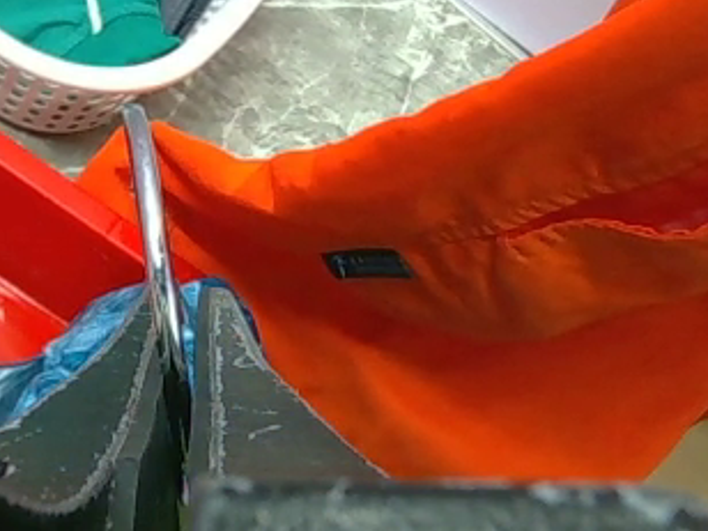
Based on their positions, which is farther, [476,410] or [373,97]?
[373,97]

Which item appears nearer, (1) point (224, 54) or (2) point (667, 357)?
(2) point (667, 357)

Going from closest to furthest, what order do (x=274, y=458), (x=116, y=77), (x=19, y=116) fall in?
(x=274, y=458) → (x=116, y=77) → (x=19, y=116)

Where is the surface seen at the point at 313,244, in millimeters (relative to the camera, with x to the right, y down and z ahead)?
(-15, -7, 316)

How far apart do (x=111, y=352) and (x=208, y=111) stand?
0.408 m

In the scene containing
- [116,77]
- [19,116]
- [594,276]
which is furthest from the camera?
[19,116]

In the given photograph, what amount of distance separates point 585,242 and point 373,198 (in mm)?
56

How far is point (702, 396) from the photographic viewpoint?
1.464 ft

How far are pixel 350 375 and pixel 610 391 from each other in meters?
0.122

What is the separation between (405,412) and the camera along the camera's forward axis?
428 millimetres

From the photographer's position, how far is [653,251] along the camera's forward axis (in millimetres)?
231

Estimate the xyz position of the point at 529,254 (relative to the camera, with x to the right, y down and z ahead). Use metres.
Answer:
(0.048, -0.004, 0.257)

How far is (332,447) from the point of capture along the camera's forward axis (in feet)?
0.276

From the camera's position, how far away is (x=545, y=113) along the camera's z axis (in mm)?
201

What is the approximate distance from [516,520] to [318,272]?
373 millimetres

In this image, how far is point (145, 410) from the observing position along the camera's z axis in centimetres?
9.1

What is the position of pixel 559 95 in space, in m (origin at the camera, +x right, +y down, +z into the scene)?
(0.043, -0.036, 0.194)

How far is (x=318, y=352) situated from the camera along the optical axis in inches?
16.87

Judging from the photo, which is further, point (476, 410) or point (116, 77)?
point (476, 410)

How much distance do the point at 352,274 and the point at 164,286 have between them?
0.191m

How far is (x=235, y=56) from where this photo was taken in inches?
20.78

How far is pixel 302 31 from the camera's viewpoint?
1.847ft

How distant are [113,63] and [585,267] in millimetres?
265
